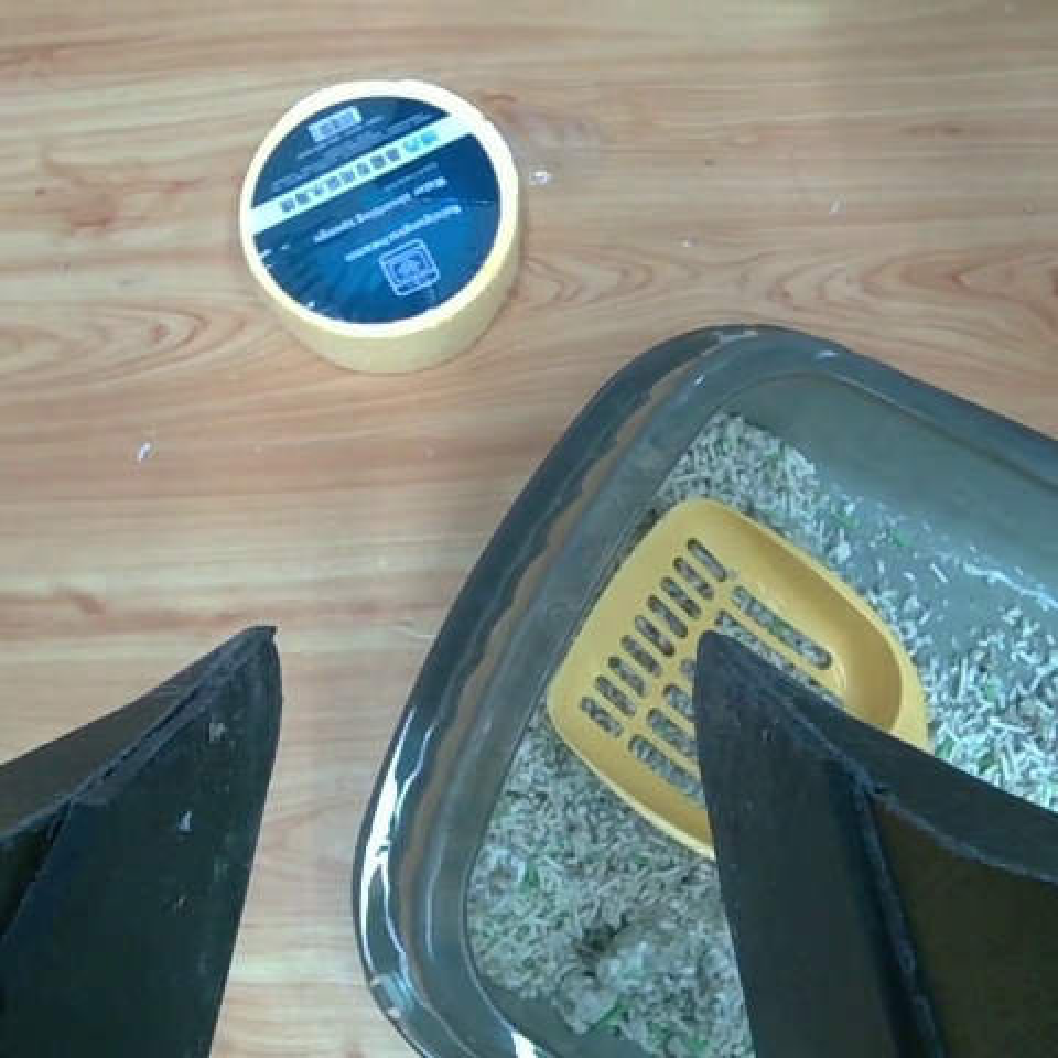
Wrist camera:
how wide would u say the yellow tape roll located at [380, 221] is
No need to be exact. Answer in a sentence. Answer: To fit around the yellow tape roll located at [380, 221], the fingers should spread 11 cm.
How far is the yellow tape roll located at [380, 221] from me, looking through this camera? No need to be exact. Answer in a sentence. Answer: The depth at the yellow tape roll located at [380, 221] is 35 cm.
